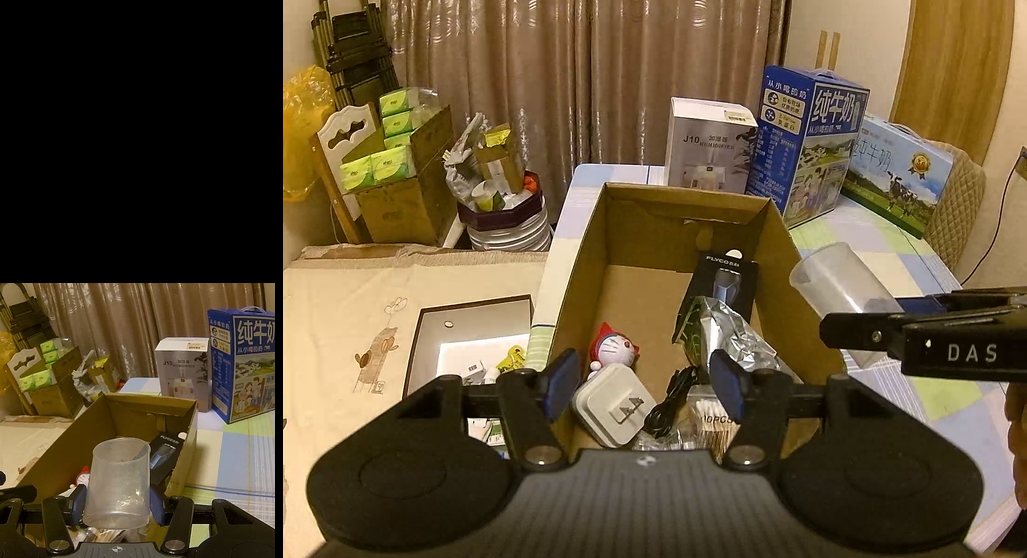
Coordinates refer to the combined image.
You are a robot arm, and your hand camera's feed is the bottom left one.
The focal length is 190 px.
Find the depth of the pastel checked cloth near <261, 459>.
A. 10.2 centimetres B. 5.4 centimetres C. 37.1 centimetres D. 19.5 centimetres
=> C
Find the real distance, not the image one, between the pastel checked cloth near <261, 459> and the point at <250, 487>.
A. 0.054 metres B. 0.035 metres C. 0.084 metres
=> C
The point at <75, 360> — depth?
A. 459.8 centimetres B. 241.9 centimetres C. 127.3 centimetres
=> C
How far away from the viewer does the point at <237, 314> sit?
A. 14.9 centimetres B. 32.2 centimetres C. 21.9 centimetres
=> B
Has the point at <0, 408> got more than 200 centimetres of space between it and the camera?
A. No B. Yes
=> A
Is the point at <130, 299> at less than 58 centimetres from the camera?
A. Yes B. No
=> B
